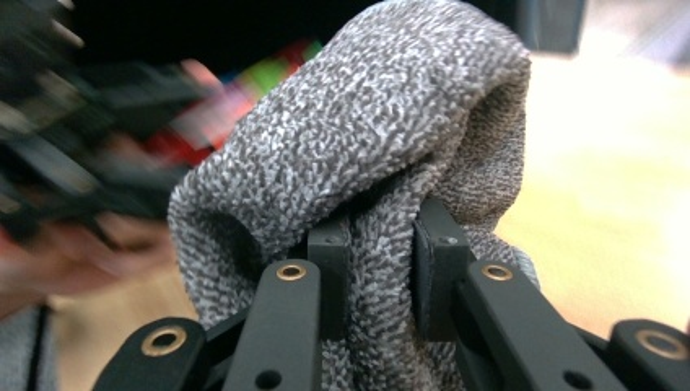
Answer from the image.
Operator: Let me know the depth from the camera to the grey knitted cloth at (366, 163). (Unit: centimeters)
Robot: About 7.9 cm.
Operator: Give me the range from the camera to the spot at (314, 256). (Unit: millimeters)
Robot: About 76 mm.
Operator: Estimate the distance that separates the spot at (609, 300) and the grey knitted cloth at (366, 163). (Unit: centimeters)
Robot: About 20.1 cm.
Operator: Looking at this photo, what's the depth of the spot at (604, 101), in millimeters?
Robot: About 352 mm.
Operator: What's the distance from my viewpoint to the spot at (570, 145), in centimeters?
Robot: About 31.1 cm.
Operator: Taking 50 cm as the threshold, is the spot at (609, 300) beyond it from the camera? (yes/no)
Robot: No.
